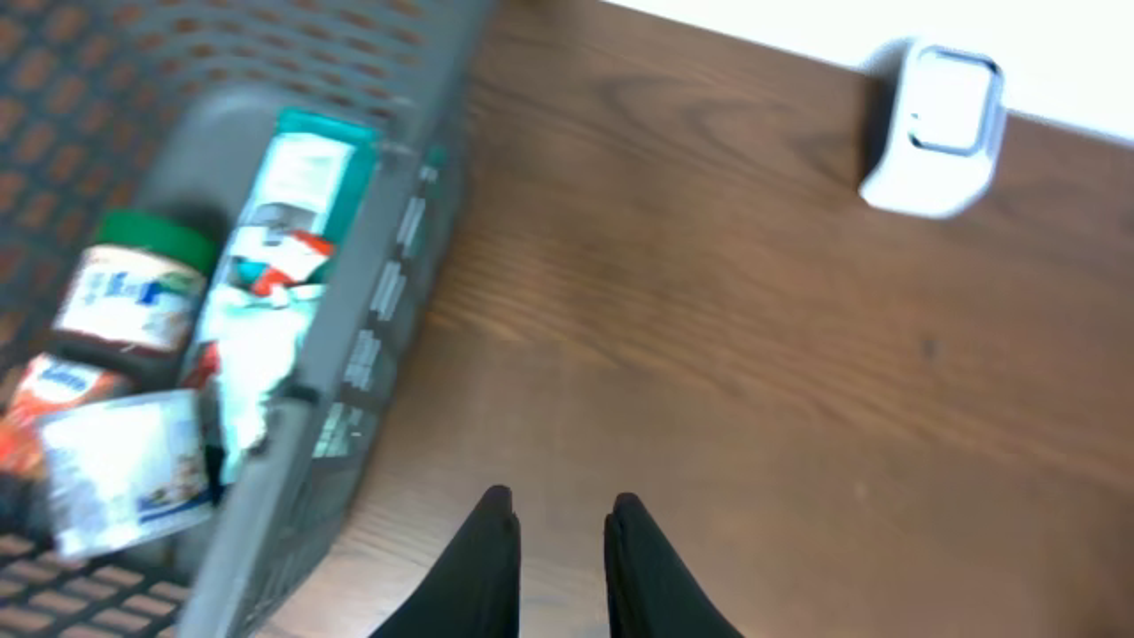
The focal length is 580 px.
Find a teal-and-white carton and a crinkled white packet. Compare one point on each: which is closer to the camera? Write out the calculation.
Teal-and-white carton: at (300, 186), depth ~ 43.8 cm
Crinkled white packet: at (121, 470), depth ~ 32.3 cm
Depths: 32.3 < 43.8
Answer: crinkled white packet
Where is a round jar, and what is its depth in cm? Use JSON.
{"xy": [128, 295], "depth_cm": 35.8}
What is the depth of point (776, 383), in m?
0.486
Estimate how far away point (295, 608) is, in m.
0.410
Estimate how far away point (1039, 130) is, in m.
0.574
